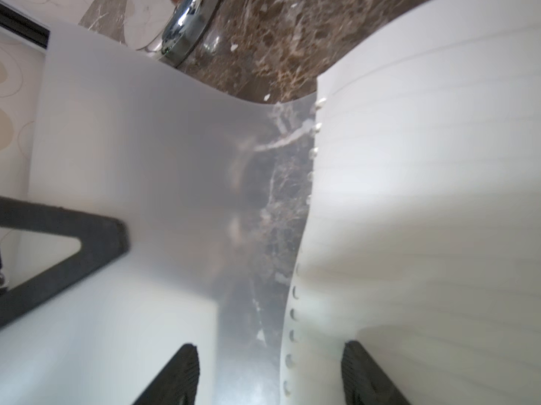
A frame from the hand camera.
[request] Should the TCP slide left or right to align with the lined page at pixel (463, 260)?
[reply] right
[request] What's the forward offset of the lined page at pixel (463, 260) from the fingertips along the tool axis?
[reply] 0.2 in
